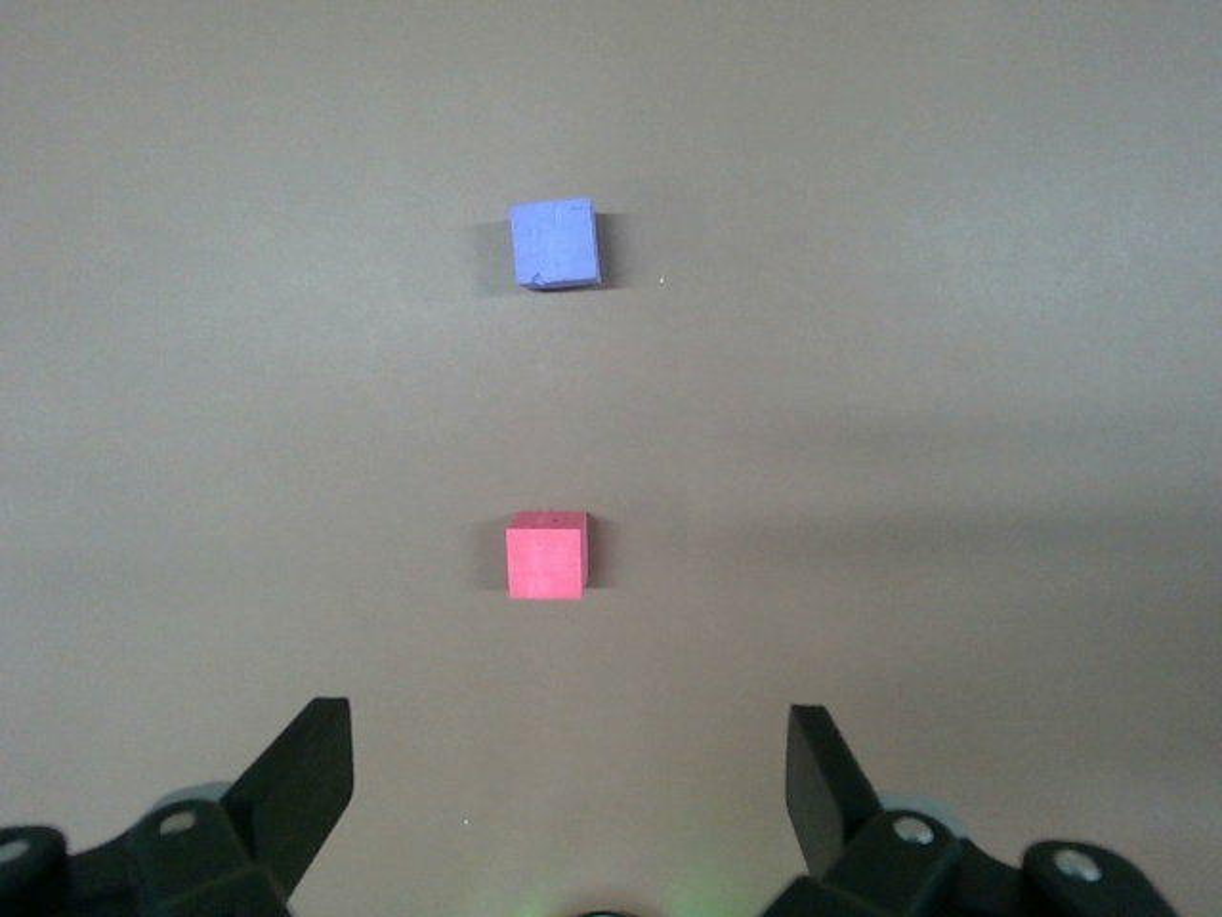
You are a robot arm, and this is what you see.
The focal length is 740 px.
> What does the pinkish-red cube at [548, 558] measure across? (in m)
0.066 metres
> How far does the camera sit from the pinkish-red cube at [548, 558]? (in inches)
23.4 inches
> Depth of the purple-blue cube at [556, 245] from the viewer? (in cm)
55.5 centimetres
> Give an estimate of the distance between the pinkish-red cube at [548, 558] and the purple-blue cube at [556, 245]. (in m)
0.243 metres
